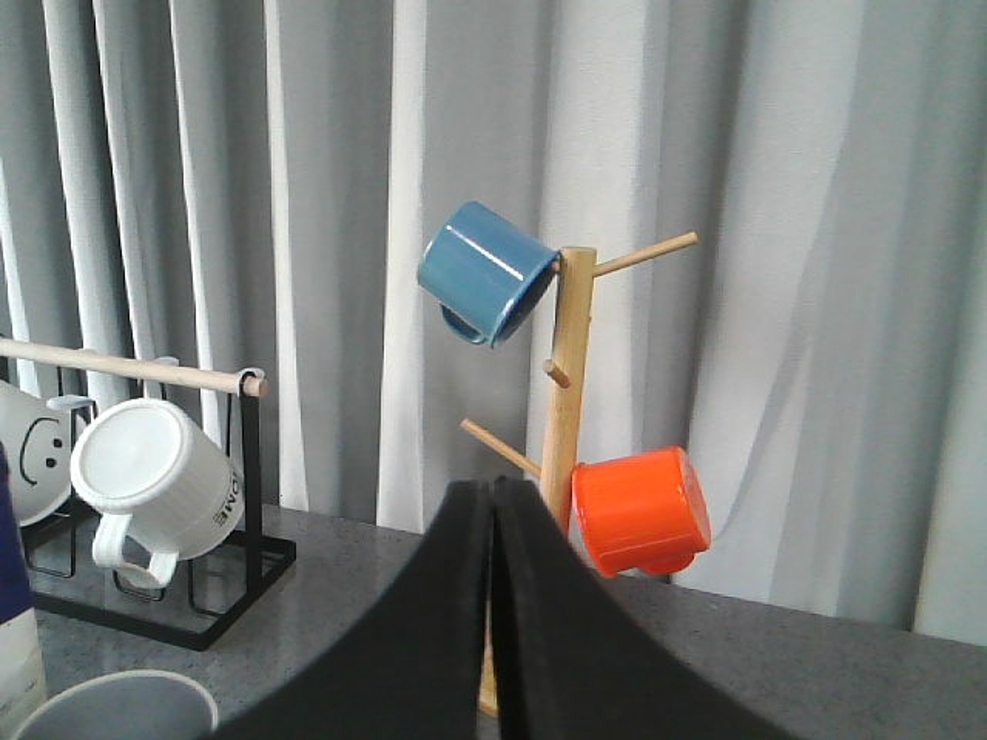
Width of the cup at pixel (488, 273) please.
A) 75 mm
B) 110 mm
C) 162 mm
A) 75 mm
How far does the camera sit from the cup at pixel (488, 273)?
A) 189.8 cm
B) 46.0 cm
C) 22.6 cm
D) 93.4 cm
B) 46.0 cm
